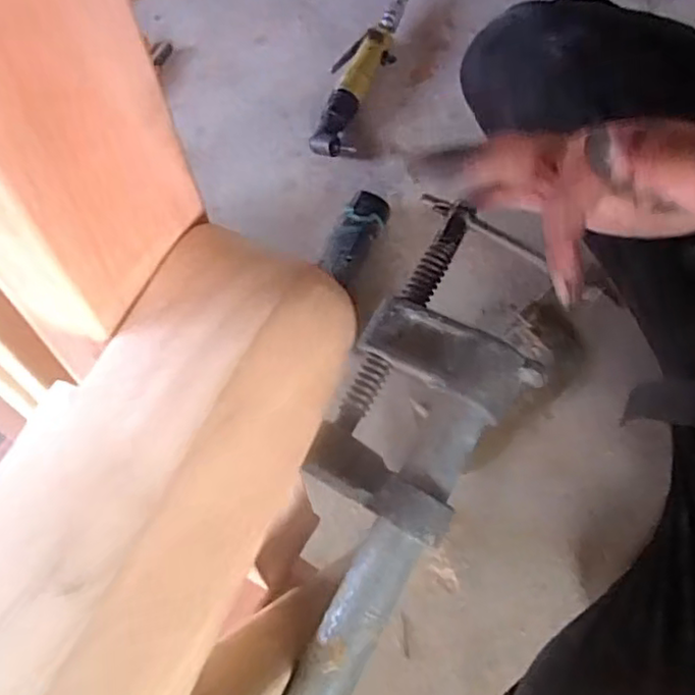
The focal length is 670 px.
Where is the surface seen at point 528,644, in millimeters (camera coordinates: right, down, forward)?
(185, 300, 671)

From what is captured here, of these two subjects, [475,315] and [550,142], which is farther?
[475,315]

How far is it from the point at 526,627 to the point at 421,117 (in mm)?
636

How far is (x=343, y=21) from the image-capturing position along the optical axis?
927 millimetres

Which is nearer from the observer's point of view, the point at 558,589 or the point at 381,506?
the point at 381,506

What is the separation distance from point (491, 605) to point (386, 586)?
1.418ft

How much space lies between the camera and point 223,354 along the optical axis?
0.438 feet

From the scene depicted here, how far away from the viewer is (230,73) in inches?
37.04

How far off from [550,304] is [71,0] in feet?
2.248

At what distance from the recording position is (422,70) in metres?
0.919

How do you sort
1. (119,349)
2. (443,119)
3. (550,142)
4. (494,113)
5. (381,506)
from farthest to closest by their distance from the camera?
(443,119) → (494,113) → (550,142) → (381,506) → (119,349)

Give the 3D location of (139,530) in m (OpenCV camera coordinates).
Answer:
(-0.037, 0.033, 0.129)

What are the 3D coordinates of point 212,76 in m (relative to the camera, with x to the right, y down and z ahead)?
(-0.186, -0.383, 0.954)

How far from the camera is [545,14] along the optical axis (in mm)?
526

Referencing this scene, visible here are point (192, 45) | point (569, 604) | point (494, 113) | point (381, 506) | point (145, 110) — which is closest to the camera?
point (145, 110)

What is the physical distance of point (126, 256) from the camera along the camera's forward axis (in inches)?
5.37

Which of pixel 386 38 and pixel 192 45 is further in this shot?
pixel 192 45

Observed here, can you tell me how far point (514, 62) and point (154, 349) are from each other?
1.543ft

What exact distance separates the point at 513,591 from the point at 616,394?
0.770 ft

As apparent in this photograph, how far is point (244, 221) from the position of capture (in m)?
0.869

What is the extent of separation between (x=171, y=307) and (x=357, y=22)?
0.896 meters

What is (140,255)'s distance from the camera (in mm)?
139

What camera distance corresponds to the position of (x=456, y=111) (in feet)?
2.877
